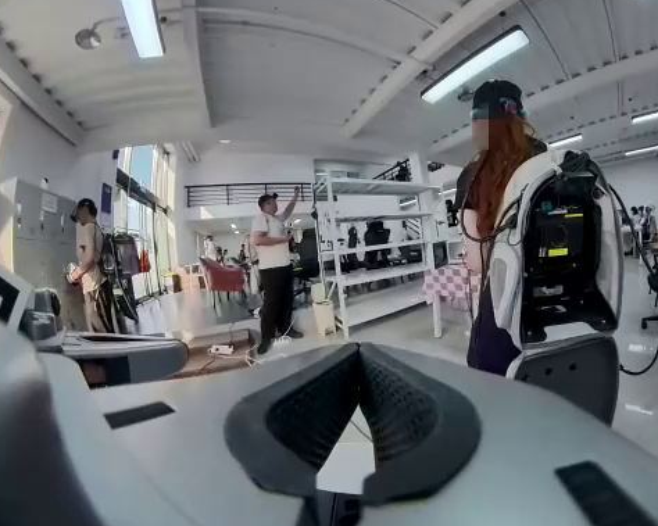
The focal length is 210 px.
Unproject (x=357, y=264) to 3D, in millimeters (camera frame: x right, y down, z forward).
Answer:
(505, 28, 3719)

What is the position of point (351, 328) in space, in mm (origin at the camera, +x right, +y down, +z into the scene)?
(280, 840, 2629)

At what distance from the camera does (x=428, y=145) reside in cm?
347.6

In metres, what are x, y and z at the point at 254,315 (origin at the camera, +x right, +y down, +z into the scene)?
(-0.959, 0.679, 2.656)

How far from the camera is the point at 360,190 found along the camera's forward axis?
284.9cm

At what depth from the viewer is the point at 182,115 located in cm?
202.8

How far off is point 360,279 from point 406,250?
1660 mm

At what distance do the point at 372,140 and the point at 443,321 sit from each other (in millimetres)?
2940

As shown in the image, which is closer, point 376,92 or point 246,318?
point 376,92

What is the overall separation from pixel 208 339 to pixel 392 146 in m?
3.923

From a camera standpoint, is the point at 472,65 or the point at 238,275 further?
the point at 238,275

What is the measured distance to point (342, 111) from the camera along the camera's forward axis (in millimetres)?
2455

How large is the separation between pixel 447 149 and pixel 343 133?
6.748 feet

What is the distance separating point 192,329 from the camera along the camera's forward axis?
247.8 cm

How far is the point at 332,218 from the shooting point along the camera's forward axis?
2.286m

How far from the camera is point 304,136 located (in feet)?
8.731

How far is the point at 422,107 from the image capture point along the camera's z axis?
2306mm

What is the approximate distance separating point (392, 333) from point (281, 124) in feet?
10.000

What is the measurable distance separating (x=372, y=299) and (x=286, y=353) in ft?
4.761

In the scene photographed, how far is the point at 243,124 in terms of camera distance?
7.697 feet

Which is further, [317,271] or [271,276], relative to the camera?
[317,271]
